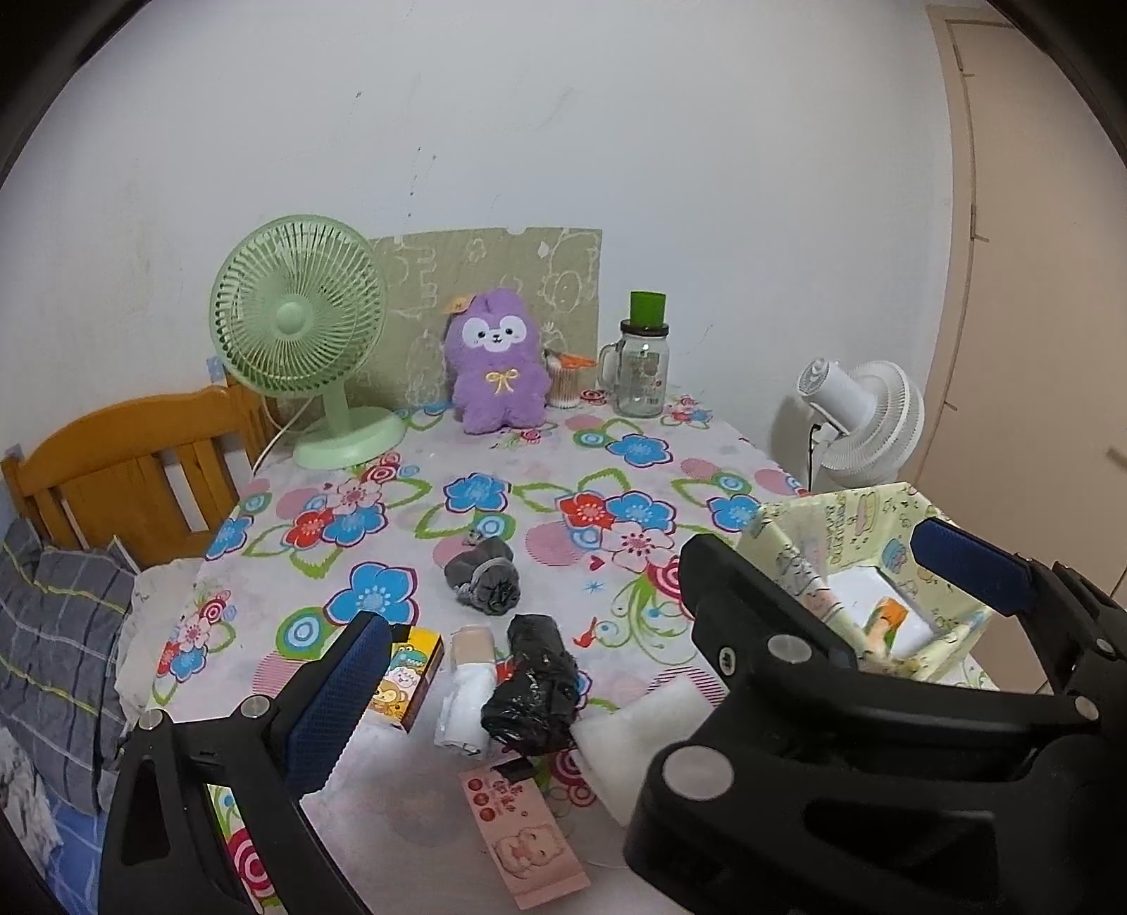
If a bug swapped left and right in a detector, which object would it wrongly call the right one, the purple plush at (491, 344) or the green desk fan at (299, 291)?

The green desk fan.

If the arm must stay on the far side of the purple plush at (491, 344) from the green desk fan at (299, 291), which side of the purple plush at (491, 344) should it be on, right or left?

Right.

